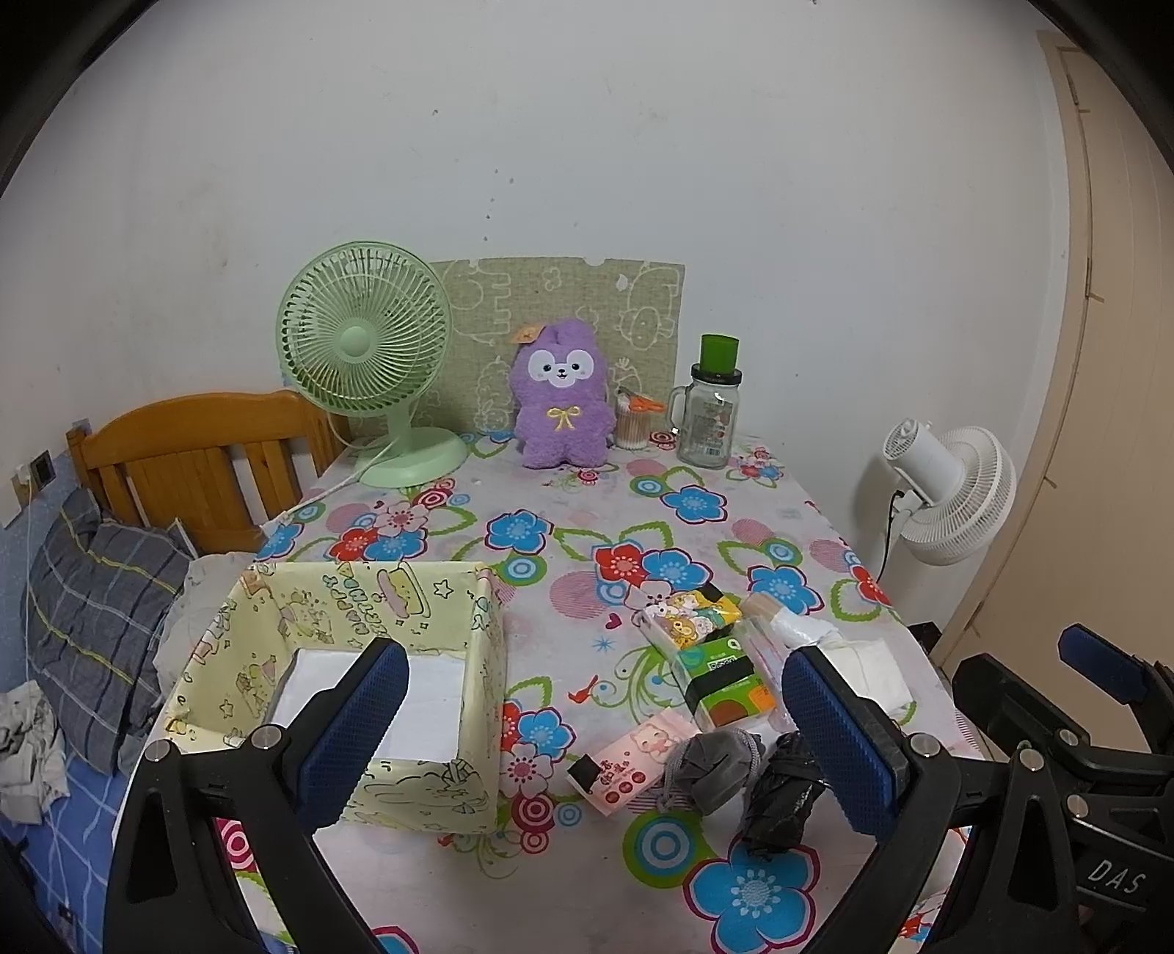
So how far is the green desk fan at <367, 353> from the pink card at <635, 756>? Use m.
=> Around 0.461 m.
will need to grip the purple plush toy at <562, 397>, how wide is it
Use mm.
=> Just about 126 mm.
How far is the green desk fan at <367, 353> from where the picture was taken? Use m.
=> It's about 0.428 m away.
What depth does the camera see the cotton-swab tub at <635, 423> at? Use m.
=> Its depth is about 0.658 m.
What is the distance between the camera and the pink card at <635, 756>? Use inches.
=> Maybe 10.3 in.
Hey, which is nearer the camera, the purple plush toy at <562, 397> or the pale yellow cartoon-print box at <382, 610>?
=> I'd say the pale yellow cartoon-print box.
